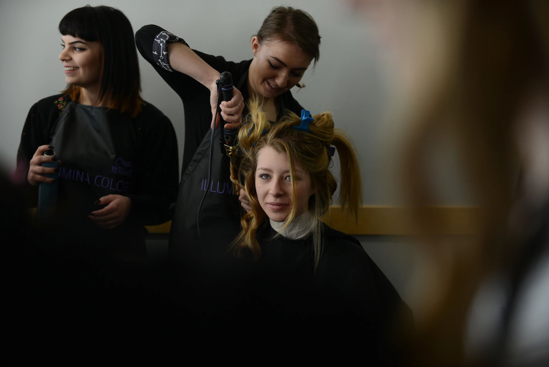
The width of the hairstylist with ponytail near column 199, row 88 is 0.49 m.
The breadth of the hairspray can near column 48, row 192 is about 0.05 m.
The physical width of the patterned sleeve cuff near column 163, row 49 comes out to 0.10 m.
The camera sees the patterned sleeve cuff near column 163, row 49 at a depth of 1.34 m.
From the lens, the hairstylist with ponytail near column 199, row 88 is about 1.39 m away.
